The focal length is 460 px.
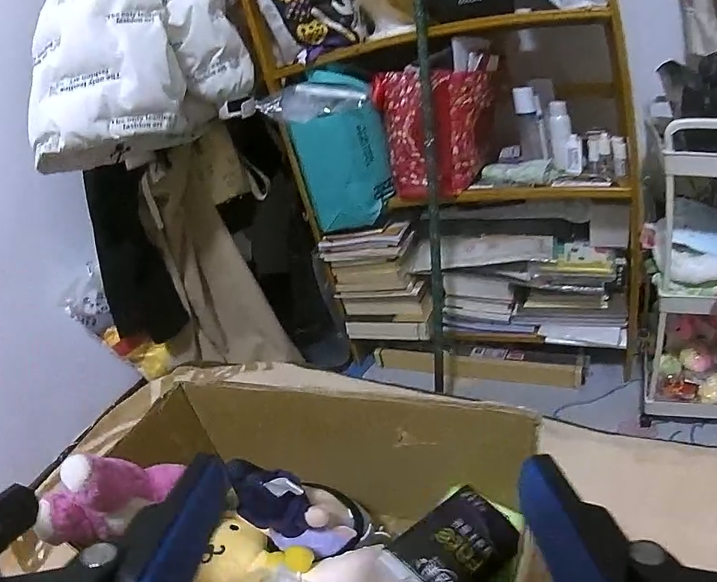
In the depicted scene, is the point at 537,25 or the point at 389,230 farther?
the point at 389,230

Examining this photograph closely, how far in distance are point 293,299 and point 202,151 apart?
17.53 inches

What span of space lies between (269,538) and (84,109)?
0.712 m

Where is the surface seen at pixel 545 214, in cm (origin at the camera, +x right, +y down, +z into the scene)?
(37.1, -16.0, 86.7)

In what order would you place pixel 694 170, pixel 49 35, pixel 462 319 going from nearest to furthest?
pixel 694 170 < pixel 49 35 < pixel 462 319

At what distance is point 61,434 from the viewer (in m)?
1.052

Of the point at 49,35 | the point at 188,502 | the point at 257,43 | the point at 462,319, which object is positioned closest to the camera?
the point at 188,502

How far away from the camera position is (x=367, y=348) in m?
1.164

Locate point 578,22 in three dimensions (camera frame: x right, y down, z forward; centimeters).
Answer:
(38.1, -48.9, 65.3)

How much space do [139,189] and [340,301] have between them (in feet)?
1.761

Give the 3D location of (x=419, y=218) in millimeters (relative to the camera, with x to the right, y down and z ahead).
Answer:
(128, -155, 964)

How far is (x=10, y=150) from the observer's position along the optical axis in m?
0.899

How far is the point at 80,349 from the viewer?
1098 millimetres

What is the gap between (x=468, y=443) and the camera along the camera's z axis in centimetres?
22.8

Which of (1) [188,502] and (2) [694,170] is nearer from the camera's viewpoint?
(1) [188,502]

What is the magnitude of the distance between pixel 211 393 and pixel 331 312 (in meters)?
0.846

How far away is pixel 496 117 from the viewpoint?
0.899 meters

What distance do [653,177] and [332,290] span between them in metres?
0.741

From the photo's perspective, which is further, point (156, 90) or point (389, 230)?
point (389, 230)

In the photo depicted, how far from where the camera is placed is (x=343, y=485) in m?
0.287

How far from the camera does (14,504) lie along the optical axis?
12.6 centimetres

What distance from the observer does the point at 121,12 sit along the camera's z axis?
629mm

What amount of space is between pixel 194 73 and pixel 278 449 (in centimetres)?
76.7
